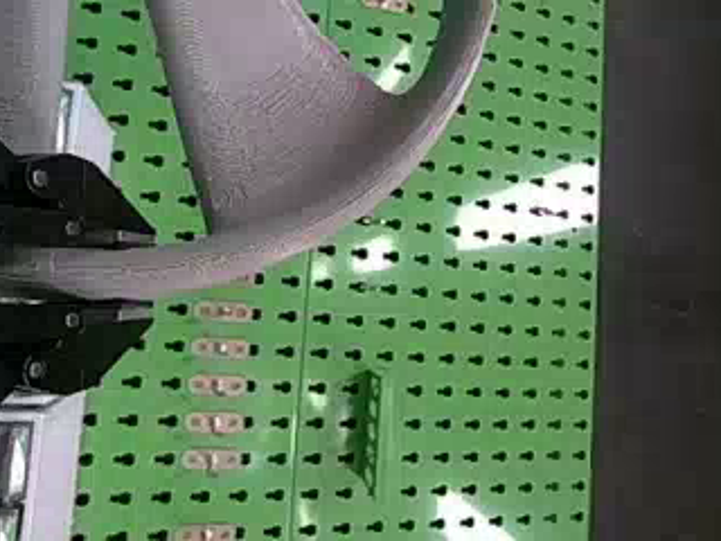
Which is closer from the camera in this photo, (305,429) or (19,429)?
(19,429)

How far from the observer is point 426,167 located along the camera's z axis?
75.7cm

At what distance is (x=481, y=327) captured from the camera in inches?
29.86

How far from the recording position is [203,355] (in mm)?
636

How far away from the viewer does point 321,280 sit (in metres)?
0.70

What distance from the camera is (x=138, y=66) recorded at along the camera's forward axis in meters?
0.64

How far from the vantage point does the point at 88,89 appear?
0.62 metres

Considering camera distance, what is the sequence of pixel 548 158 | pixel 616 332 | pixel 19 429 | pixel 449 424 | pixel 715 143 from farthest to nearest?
pixel 715 143 > pixel 616 332 > pixel 548 158 > pixel 449 424 > pixel 19 429

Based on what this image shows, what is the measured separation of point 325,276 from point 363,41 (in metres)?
0.36

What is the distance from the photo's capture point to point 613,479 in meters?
0.87

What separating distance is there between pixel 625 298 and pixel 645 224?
0.15 meters

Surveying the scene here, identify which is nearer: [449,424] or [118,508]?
[118,508]

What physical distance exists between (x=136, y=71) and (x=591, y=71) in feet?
2.38

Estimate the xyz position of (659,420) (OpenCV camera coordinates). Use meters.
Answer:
(0.557, 0.280, 0.910)

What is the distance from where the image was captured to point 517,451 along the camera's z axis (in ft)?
2.47

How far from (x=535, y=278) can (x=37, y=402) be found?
0.68 metres

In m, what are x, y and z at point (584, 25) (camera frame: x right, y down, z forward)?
(0.383, -0.419, 0.839)

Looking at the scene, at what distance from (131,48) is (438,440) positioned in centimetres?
69.9

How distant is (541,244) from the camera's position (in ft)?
2.59

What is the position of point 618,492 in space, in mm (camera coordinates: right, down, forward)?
(462, 398, 871)

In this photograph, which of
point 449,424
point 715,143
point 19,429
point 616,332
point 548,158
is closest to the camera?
point 19,429

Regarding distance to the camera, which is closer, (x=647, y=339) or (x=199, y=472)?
(x=199, y=472)

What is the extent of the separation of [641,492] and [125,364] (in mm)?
902
